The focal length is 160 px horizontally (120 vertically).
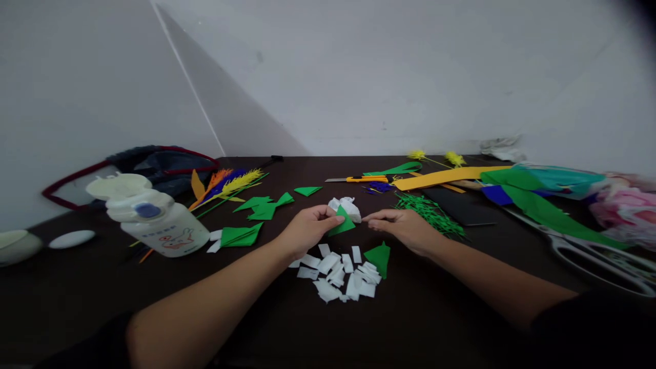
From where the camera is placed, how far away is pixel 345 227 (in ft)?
0.863

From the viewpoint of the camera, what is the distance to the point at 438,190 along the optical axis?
45.9cm

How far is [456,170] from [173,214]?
2.424ft

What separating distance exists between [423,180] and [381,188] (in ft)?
0.474

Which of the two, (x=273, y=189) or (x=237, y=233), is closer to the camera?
(x=237, y=233)

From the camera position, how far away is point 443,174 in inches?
20.83

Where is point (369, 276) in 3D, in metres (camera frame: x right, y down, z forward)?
(0.060, 0.183, 0.233)

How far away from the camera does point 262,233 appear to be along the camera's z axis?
327 millimetres

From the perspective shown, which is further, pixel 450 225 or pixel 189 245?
pixel 450 225

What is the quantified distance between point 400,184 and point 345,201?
0.207 meters

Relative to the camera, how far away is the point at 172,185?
0.461 m

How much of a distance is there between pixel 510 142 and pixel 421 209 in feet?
2.187

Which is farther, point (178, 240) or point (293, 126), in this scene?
point (293, 126)

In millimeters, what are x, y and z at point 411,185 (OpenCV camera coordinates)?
(256, 9, 491)

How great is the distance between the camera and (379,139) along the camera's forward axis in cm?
71.7

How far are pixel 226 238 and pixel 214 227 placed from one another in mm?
62

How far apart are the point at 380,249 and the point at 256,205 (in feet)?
1.043

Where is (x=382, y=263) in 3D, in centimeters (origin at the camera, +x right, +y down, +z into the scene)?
(8.8, 17.4, 25.9)

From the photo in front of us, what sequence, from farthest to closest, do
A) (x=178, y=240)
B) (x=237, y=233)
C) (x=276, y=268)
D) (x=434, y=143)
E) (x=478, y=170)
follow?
(x=434, y=143), (x=478, y=170), (x=237, y=233), (x=178, y=240), (x=276, y=268)

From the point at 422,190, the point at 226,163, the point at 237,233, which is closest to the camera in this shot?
the point at 237,233

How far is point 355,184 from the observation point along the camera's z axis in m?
0.509

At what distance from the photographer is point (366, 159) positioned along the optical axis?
0.751 m

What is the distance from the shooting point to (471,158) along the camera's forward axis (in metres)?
0.710
